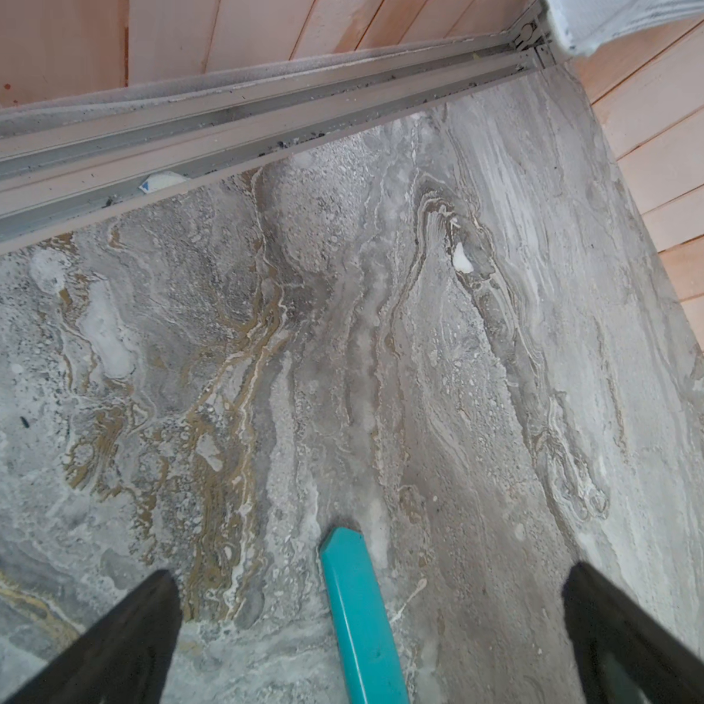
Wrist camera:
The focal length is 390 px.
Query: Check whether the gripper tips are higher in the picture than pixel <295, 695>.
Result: Yes
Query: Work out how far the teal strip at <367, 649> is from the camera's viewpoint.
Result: About 18.8 centimeters
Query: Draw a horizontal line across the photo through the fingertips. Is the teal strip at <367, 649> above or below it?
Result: Below
